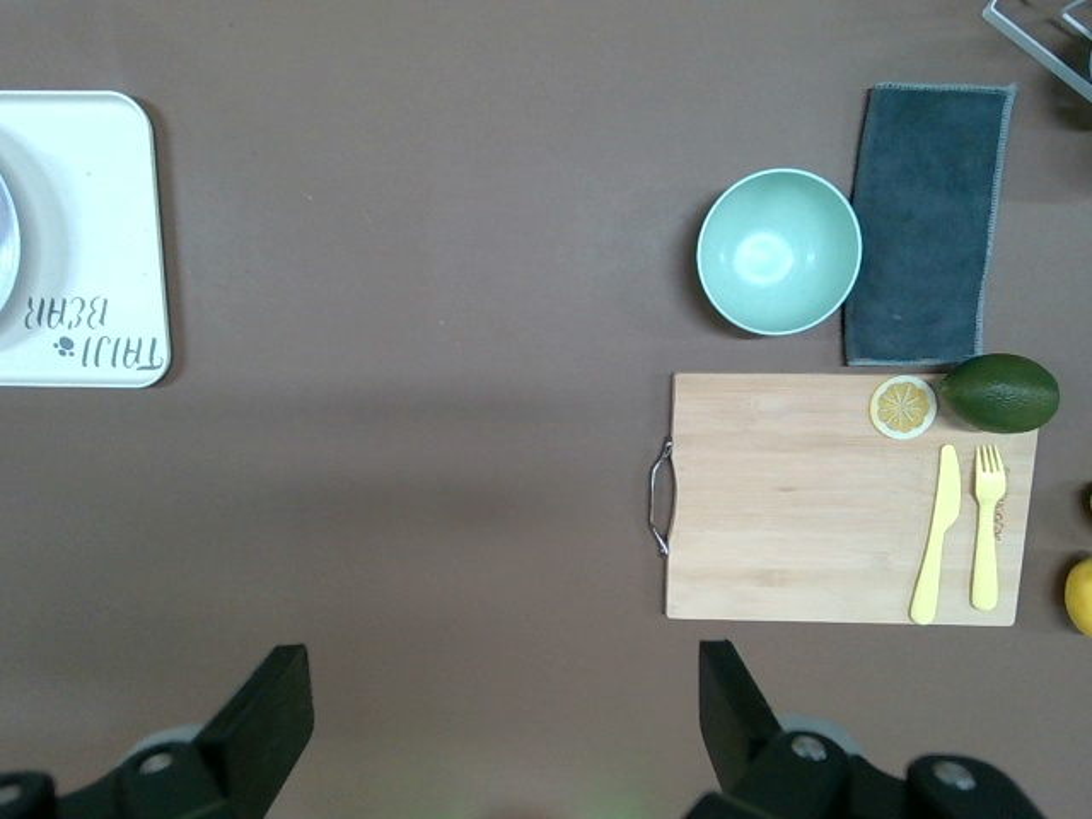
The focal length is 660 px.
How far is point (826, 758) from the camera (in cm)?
10.0
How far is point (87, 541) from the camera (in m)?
0.659
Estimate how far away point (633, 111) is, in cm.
57.2
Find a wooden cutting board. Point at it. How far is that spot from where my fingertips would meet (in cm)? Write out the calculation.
Where the fingertips would meet: at (506, 652), depth ≈ 16.4 cm
Wooden cutting board: at (802, 516), depth ≈ 61.5 cm
Forward = object depth - fingertip depth = 61.5 - 16.4 = 45.1 cm
Right of the fingertips ≈ 24.7 cm
Down from the fingertips ≈ 3.7 cm
Total distance = √(forward² + right² + down²) = √(45.1² + 24.7² + 3.7²) = 51.6 cm
